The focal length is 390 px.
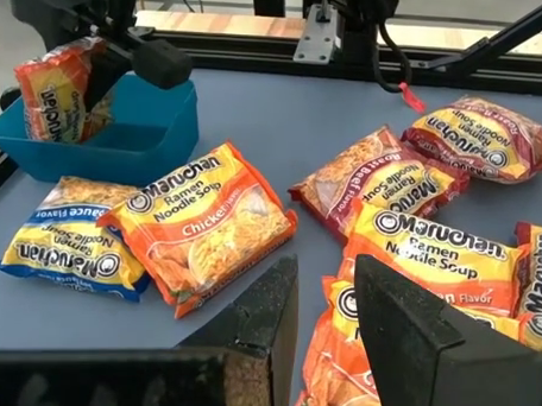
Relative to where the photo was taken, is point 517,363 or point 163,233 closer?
point 517,363

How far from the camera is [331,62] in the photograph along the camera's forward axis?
1.743 ft

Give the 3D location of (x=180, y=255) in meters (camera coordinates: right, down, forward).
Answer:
(-0.073, 0.043, 0.315)

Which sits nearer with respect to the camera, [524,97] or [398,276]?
[398,276]

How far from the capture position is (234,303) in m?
0.076

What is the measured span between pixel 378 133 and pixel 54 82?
310 millimetres

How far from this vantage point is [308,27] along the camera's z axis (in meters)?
0.594

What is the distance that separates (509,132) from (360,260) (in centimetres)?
36.0

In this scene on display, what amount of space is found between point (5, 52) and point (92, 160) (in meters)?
2.689

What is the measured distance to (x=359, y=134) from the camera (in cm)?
45.5

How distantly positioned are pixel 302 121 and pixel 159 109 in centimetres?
17.2

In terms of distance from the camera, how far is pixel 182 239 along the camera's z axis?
322 mm

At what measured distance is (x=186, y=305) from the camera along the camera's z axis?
30.9cm

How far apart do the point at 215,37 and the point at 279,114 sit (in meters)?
0.206

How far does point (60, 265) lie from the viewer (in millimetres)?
327

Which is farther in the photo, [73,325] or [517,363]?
[73,325]

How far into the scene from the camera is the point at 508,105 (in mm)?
474

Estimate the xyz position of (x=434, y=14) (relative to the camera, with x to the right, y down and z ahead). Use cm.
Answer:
(105.3, -121.4, 240.9)

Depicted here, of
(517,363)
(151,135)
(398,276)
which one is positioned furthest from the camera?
(151,135)

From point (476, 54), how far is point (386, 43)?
113 mm

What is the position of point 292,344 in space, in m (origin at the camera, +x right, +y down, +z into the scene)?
(0.005, 0.033, 0.089)

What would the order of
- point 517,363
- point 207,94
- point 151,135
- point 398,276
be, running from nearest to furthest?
point 517,363 < point 398,276 < point 151,135 < point 207,94

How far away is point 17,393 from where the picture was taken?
38 mm
